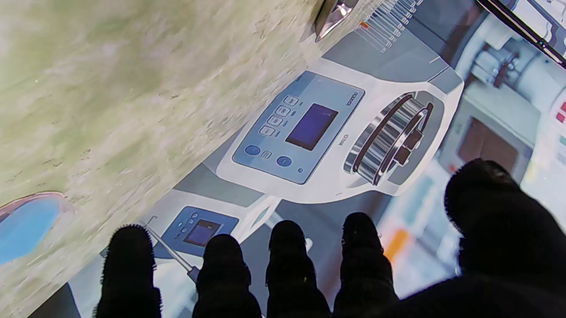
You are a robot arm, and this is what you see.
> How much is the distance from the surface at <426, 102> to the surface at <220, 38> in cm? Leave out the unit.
73.1
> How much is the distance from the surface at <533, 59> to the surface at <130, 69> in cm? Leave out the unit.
135.1
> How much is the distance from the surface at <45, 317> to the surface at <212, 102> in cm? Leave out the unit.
43.0
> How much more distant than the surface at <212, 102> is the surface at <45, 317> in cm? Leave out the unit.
9.9
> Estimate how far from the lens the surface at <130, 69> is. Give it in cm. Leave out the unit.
20.0
